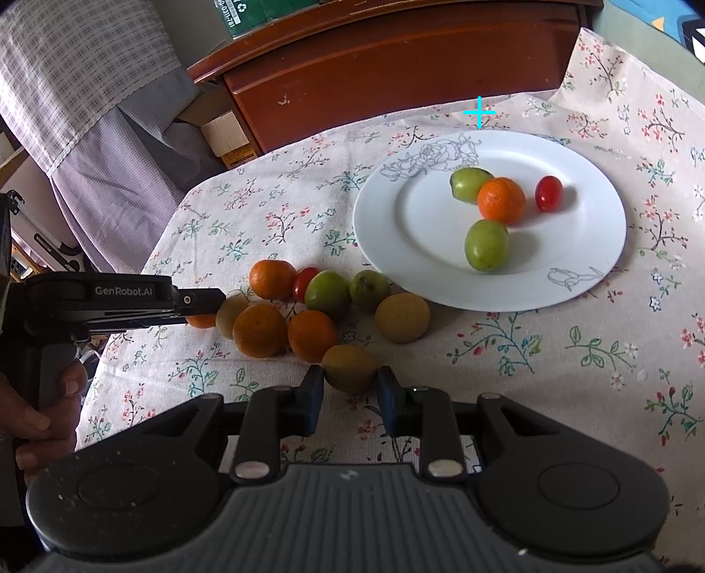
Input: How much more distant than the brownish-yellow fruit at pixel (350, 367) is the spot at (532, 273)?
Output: around 31mm
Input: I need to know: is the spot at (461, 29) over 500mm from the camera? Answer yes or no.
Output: no
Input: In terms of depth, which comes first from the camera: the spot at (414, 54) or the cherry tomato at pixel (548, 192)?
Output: the cherry tomato at pixel (548, 192)
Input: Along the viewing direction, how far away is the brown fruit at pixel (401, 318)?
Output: around 170mm
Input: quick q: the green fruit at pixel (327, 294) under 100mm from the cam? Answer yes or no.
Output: no
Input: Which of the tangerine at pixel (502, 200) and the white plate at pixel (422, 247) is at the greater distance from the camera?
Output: the white plate
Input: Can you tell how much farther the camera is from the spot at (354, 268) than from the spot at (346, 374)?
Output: around 93mm
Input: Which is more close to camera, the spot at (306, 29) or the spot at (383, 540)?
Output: the spot at (383, 540)
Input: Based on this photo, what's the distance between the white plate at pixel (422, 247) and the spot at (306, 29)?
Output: around 265mm
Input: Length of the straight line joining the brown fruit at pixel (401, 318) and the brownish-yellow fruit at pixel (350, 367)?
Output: around 46mm
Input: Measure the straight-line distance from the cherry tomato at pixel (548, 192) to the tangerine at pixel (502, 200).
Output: around 42mm
